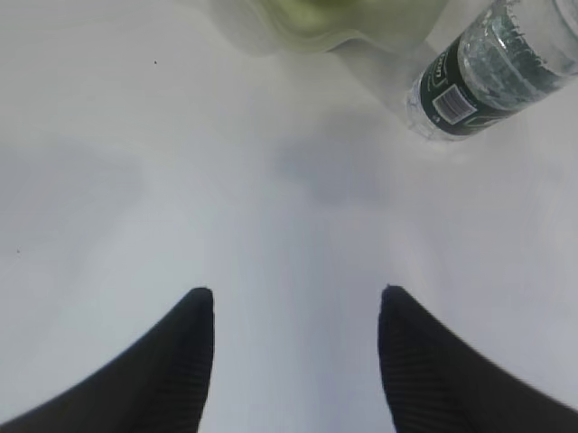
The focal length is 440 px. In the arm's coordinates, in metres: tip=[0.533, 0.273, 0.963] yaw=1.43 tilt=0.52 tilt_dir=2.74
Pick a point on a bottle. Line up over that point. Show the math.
Bottle: pixel (515, 56)
Spot straight below the gripper: (252, 282)
Gap right in the image ≈ 0.121 m
Gap up in the image ≈ 0.119 m
Image right, in the arm's axes = (cos(yaw), sin(yaw)) = (cos(1.43), sin(1.43)) = (0.140, 0.990)
Image up, in the arm's axes = (-sin(yaw), cos(yaw)) = (-0.990, 0.140)
Move = gap right × image right + gap up × image up = 0.121 × (0.140, 0.990) + 0.119 × (-0.990, 0.140) = (-0.101, 0.136) m
Goal = tip + move = (0.533, 0.273) + (-0.101, 0.136) = (0.432, 0.409) m
Length of the move = √((-0.101)² + 0.136²) = 0.169 m
Lined up before the move (within 0.02 m)? 0.169 ≥ 0.02, so no
